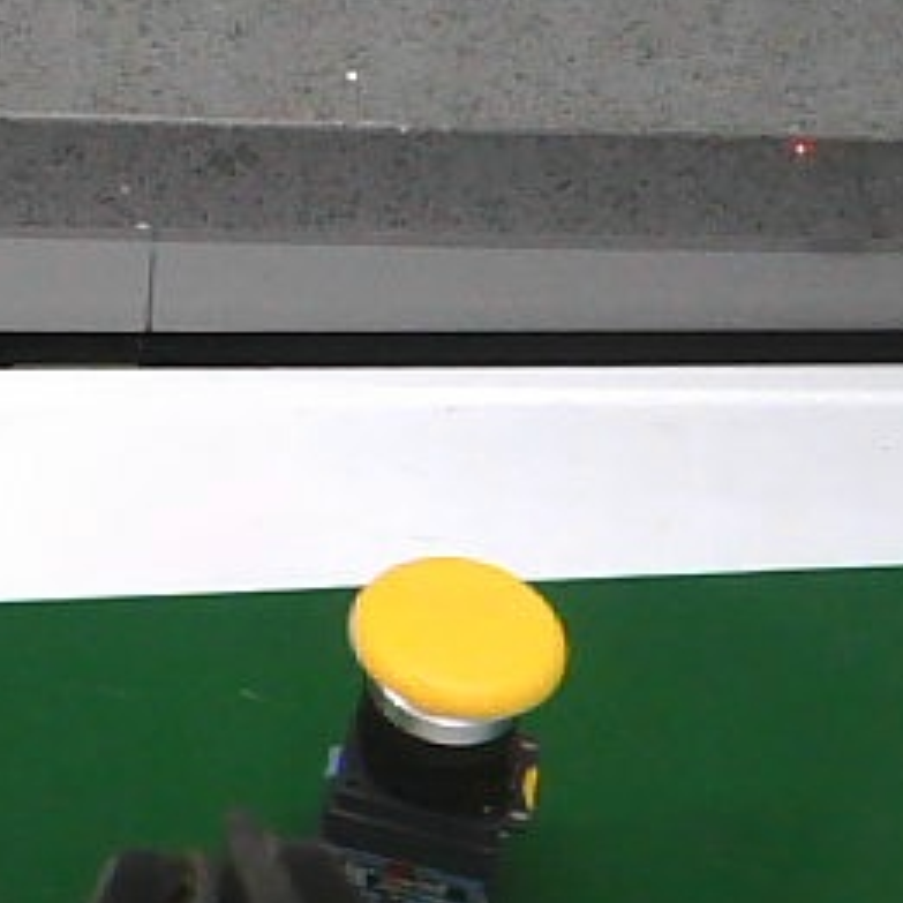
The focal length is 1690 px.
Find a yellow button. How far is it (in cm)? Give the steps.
Location: (458, 638)
Edges: (351, 640), (565, 640)
Apparent span = 565 − 351 = 214 px
Physical span ≈ 3.8 cm
Distance = focal length × physical span ÷ apparent span = 1690 × 3.8 ÷ 214 = 30.0 cm
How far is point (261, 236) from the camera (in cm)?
55.7
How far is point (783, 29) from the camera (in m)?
0.603
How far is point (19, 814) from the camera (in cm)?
35.1
